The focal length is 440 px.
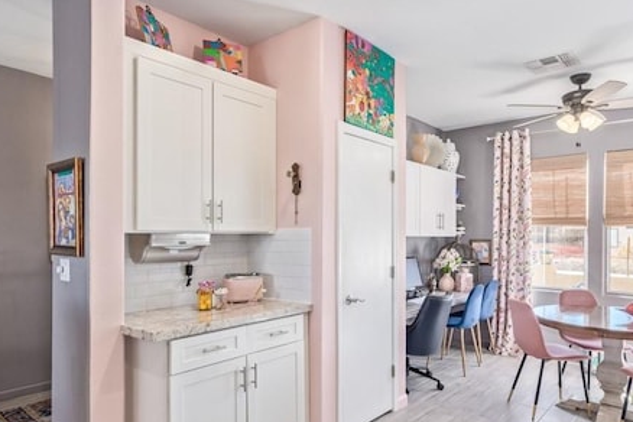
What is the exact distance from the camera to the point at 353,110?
122 inches

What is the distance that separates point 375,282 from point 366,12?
181 centimetres

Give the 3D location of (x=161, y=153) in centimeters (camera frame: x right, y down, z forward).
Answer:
(-83, -30, 242)

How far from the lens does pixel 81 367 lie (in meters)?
2.08

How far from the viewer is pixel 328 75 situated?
2930 mm

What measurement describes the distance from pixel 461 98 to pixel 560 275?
233 centimetres

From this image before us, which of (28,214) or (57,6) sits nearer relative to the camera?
(57,6)

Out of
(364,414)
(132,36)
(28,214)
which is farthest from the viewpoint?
(28,214)

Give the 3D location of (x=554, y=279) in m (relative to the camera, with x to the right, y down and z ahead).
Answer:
(2.75, 0.80, 5.01)

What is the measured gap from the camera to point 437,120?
536 cm

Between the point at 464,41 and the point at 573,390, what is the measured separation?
10.1ft

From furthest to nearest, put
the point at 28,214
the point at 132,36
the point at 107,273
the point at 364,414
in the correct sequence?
the point at 28,214 → the point at 364,414 → the point at 132,36 → the point at 107,273

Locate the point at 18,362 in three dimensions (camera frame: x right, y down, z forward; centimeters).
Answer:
(-249, 127, 369)

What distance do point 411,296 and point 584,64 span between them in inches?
102

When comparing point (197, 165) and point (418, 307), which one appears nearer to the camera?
point (197, 165)

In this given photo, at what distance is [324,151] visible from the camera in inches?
112

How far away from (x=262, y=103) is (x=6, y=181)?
7.75 feet

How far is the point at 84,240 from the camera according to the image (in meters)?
2.10

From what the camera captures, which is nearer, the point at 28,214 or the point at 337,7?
the point at 337,7

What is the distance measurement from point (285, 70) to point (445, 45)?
1.20 metres

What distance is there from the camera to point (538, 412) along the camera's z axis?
326 centimetres

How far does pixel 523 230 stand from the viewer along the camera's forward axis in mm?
4987

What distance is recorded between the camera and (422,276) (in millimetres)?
5244
